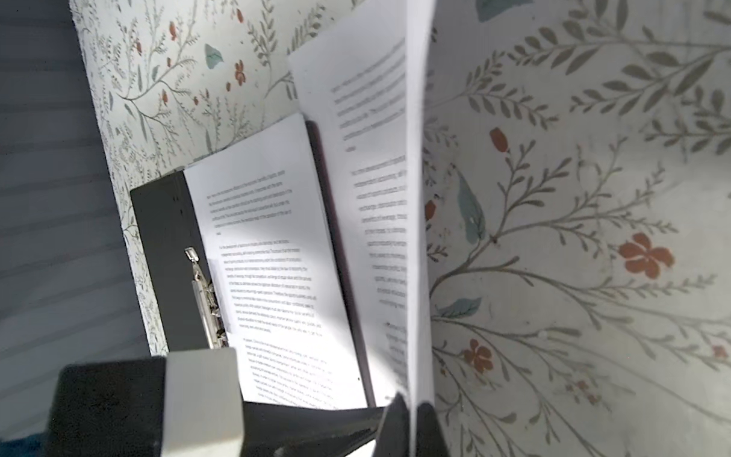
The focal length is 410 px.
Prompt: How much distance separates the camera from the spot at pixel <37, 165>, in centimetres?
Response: ~69.0 centimetres

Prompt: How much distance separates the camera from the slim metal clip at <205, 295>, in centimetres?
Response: ~41.3 centimetres

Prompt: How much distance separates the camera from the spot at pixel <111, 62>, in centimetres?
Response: ~54.4 centimetres

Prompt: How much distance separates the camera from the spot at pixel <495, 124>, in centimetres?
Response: ~15.3 centimetres

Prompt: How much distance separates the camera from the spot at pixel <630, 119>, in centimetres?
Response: ~11.7 centimetres

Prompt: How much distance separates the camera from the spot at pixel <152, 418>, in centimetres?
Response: ~12.3 centimetres

